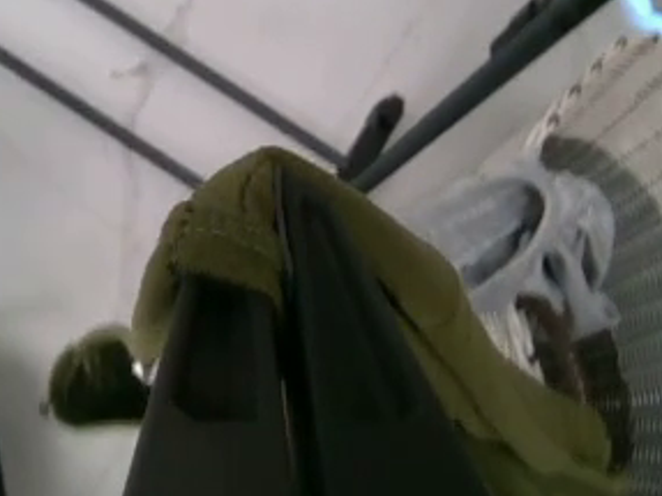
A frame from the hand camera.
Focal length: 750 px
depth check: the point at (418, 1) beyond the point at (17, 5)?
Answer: Yes
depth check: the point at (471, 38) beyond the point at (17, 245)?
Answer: Yes
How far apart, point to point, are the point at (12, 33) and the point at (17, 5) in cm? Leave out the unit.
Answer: 4.3
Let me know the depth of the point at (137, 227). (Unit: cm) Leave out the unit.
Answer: 93.3
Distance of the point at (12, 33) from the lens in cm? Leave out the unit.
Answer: 93.6
